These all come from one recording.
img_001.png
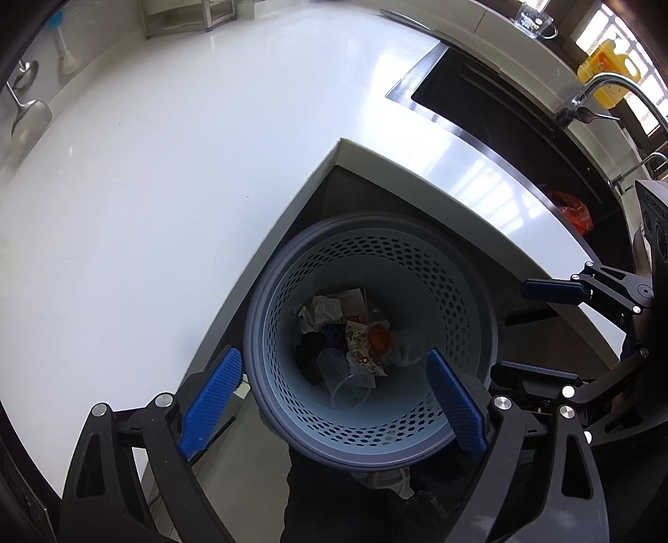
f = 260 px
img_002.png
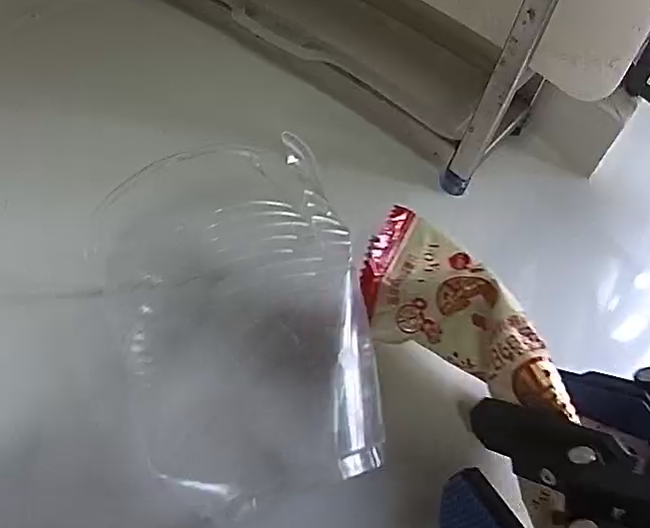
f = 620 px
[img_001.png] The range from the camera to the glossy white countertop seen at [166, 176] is 16 centimetres.
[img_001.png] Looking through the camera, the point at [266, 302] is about 22 centimetres away.
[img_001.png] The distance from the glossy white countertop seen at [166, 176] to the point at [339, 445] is 29 centimetres.
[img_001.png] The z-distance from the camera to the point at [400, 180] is 21 centimetres.
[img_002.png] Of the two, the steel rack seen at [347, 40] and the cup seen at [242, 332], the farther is the steel rack.
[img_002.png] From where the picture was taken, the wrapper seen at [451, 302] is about 18 centimetres away.
